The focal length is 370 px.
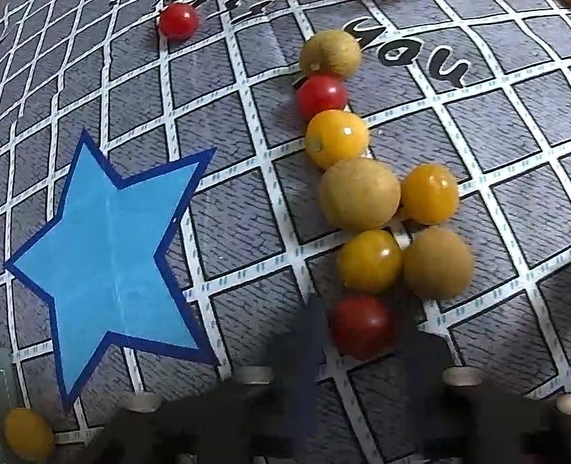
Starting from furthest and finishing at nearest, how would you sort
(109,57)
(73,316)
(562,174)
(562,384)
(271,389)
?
1. (109,57)
2. (73,316)
3. (562,174)
4. (562,384)
5. (271,389)

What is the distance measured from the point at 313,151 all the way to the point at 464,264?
0.222 ft

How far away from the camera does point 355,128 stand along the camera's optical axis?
13.0cm

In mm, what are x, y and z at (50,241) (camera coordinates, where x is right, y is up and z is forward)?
(-121, -7, 163)

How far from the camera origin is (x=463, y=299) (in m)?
0.12

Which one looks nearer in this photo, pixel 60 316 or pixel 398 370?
pixel 398 370

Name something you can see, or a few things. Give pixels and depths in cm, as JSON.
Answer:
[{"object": "gray checked cloth", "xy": [537, 134], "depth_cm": 13.4}, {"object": "red cherry tomato", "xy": [362, 328], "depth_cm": 11.0}]

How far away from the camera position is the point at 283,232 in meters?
0.14

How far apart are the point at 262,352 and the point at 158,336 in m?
0.04

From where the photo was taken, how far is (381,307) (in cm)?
11.4

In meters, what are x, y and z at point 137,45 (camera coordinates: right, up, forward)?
(-0.095, 0.108, 0.194)

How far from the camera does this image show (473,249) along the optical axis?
12.4 centimetres

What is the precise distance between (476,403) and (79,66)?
263 millimetres

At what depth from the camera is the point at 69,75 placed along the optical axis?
0.20 meters

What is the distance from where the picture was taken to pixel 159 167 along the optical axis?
16.2 centimetres

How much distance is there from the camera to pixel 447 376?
76 mm

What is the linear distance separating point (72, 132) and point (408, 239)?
185mm

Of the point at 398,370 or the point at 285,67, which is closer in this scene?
the point at 398,370
